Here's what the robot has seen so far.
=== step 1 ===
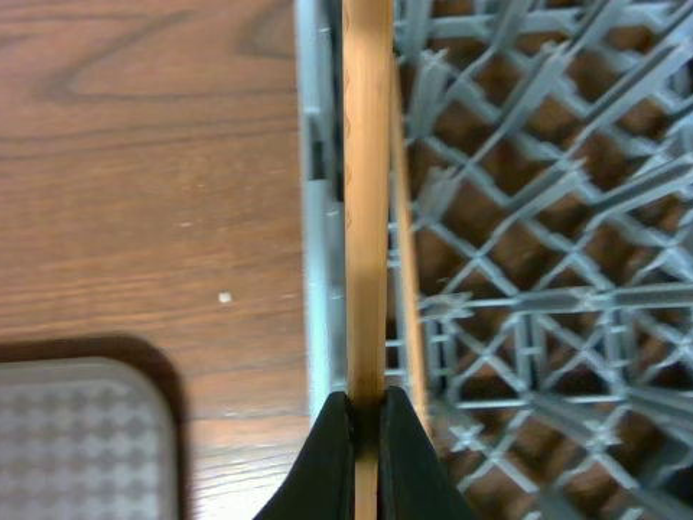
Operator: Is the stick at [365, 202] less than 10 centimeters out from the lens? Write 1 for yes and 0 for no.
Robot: 1
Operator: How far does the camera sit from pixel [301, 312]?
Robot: I'd estimate 29 centimeters.
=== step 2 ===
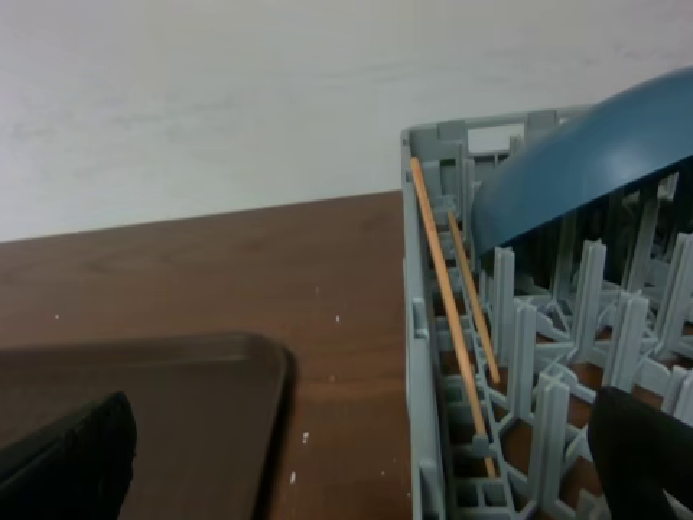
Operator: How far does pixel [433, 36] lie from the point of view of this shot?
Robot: Roughly 52 centimeters from the viewpoint.
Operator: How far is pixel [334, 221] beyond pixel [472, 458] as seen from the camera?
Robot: Pixel [334, 221] is 31 centimeters farther back.
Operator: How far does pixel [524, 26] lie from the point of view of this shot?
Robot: I'd say 51 centimeters.
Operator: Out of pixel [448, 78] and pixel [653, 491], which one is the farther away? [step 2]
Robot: It's pixel [448, 78].
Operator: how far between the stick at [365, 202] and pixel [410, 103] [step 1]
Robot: About 22 centimeters.
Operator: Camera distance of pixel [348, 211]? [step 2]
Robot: I'd say 59 centimeters.
